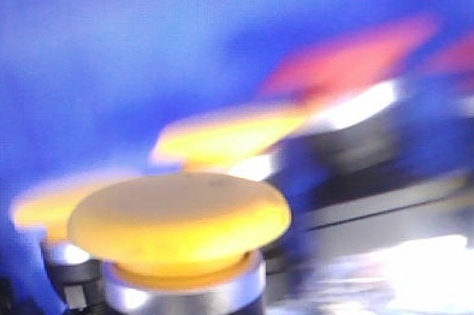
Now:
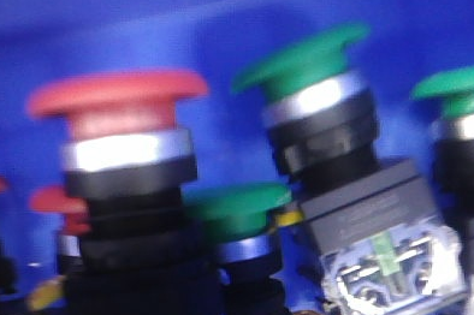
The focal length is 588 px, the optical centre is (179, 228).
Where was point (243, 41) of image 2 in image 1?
out of view
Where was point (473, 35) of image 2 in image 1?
out of view
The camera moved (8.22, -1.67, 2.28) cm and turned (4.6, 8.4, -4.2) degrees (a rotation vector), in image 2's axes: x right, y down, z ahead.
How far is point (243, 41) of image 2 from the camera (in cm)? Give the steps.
Same point in image 1: out of view, so can't triangulate
Estimated depth ≈ 17.5 cm
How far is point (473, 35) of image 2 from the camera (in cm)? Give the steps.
Same point in image 1: out of view, so can't triangulate
Estimated depth ≈ 17.4 cm
